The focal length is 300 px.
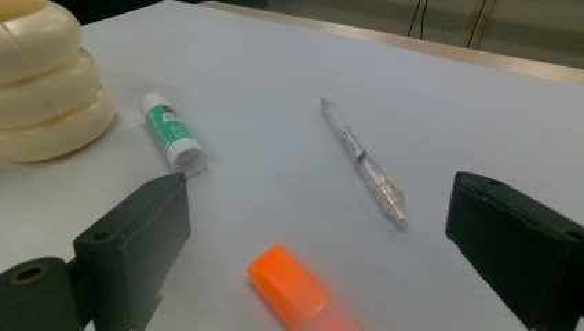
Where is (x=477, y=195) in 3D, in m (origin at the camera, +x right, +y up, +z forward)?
(0.052, -0.008, 0.083)

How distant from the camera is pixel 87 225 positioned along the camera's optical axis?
0.625 ft

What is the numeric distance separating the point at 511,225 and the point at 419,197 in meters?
0.132

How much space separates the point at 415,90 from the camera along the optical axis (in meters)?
0.300

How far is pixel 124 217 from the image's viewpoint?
0.227 feet

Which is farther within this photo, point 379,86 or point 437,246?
point 379,86

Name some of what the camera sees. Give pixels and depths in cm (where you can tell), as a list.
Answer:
- clear pen (361,162)
- table (265,192): 20.7 cm

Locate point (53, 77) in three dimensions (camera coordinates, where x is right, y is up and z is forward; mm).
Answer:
(-169, 62, 210)

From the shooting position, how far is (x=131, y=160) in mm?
237

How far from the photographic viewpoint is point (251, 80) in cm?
32.9

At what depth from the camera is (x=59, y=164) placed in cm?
23.6

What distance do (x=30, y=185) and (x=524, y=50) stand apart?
1573 millimetres

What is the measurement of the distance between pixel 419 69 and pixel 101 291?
1.153 feet

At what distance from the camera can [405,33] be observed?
139.5cm

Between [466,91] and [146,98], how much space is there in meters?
0.301

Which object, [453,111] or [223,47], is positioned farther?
[223,47]

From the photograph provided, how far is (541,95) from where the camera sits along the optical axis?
0.283m

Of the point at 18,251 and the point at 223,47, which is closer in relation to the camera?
the point at 18,251
